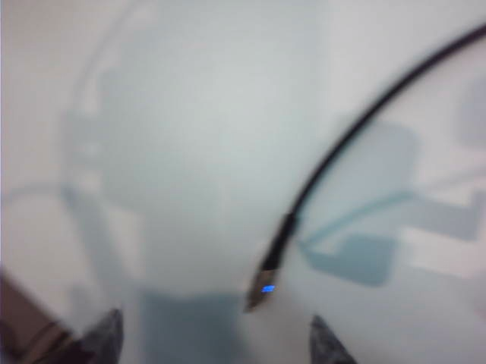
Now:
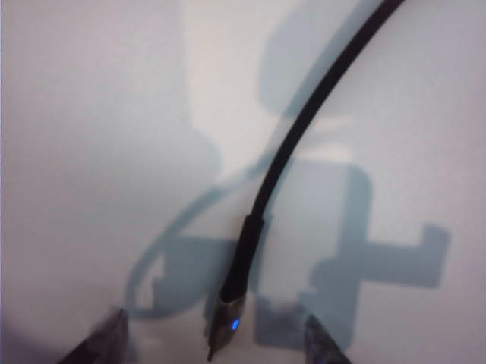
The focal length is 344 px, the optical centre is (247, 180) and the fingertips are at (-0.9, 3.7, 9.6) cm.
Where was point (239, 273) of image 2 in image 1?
[274, 254]
